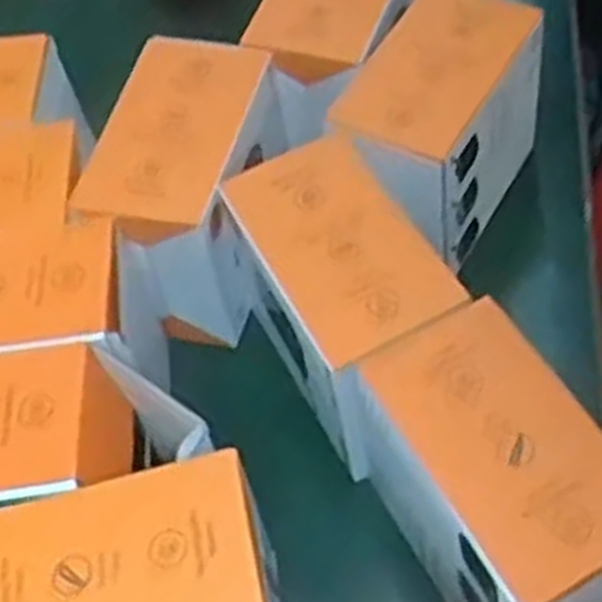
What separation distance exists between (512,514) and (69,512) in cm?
15.4

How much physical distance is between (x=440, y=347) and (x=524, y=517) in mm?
77

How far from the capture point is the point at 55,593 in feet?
1.18

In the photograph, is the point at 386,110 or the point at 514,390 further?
the point at 386,110

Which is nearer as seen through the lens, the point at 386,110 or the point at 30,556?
the point at 30,556

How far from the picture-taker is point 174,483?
377 mm

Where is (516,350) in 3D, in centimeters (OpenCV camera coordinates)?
(8.2, 1.9, 39.5)

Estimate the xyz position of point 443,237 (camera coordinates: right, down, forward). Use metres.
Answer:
(0.070, -0.031, 0.503)

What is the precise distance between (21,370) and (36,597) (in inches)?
3.55

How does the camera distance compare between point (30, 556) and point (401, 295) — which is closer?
point (30, 556)

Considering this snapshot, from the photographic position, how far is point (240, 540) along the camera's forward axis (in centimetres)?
36.5

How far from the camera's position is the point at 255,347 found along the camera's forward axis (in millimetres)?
525

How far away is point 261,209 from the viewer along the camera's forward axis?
0.44 meters

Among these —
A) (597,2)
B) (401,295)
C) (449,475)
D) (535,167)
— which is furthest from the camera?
(597,2)

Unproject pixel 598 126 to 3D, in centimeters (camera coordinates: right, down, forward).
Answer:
(27.3, -15.9, 92.9)

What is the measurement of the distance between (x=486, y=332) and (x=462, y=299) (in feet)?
0.06

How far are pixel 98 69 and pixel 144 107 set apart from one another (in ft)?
0.74

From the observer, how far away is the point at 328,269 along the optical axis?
0.42m

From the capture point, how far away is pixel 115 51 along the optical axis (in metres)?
0.69

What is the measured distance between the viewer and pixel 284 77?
0.53 meters

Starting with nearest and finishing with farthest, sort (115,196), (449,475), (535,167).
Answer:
(449,475) < (115,196) < (535,167)

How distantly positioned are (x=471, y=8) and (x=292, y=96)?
10.1 centimetres

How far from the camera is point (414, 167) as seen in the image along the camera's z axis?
0.46 m
